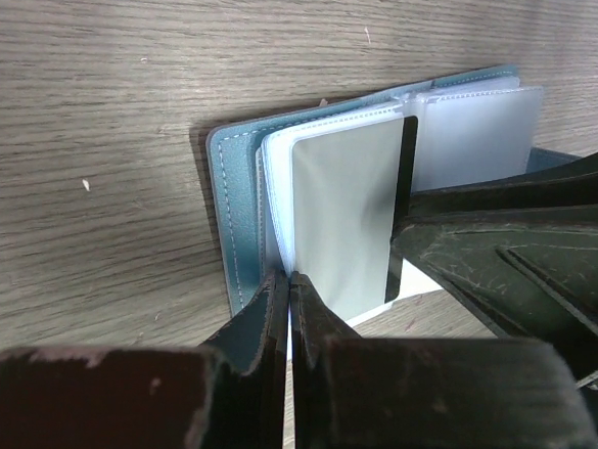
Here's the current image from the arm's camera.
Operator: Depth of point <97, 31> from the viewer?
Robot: 10 centimeters
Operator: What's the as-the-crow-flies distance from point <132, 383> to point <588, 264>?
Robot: 15 centimeters
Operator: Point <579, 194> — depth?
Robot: 15 centimeters
